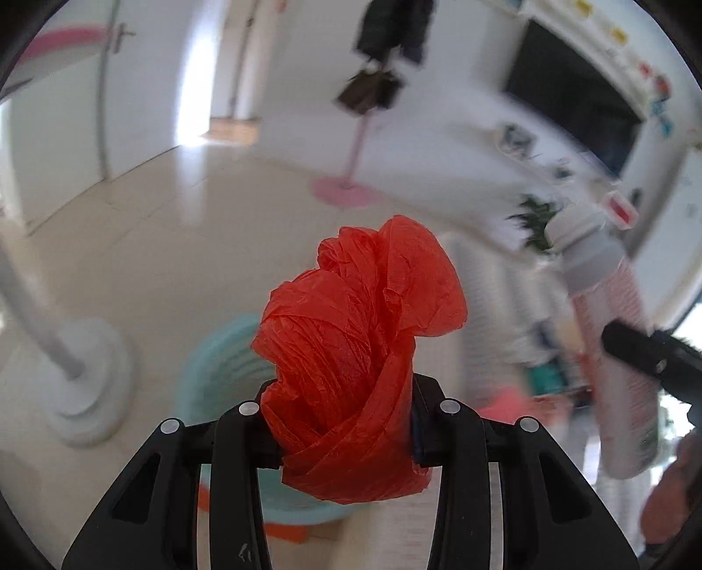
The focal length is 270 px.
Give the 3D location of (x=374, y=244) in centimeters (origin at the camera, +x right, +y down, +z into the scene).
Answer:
(0.9, -1.8, 10.6)

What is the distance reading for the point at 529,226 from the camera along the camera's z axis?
1308mm

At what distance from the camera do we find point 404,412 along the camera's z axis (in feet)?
0.249

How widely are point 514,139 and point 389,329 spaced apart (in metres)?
1.732

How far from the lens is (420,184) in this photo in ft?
5.123

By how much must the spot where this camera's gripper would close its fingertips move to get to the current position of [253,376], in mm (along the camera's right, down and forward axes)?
(-157, 105, 272)

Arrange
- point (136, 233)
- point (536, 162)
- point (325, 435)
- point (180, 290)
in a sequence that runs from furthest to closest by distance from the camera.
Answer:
point (536, 162) > point (136, 233) > point (180, 290) > point (325, 435)

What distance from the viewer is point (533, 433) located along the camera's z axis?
0.182 feet

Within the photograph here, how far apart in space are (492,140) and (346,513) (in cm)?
174.6

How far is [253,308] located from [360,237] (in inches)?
28.23

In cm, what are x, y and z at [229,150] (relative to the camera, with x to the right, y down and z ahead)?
(-88.8, -102.3, 164.4)

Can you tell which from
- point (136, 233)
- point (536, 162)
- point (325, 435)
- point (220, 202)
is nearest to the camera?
point (325, 435)

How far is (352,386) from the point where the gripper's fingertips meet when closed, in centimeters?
5.1

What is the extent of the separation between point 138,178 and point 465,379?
1798mm

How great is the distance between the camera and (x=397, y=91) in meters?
1.030

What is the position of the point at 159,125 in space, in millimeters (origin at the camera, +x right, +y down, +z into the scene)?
(-1329, -1147, 1264)

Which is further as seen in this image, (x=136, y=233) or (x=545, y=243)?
(x=545, y=243)

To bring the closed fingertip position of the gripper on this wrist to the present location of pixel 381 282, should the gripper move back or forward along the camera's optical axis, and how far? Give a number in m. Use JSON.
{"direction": "back", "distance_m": 0.034}

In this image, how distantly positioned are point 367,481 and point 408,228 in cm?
9.5

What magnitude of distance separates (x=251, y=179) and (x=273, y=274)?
794 millimetres

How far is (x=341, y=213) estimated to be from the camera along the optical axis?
50.69 inches

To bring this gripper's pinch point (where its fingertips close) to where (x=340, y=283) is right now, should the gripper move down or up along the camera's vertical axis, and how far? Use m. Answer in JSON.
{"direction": "up", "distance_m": 0.037}

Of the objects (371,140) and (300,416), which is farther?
(371,140)

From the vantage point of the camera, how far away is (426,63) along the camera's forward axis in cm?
105.4

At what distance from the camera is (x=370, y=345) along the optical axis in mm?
87

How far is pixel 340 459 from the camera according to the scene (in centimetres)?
6.6

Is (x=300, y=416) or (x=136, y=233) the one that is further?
(x=136, y=233)
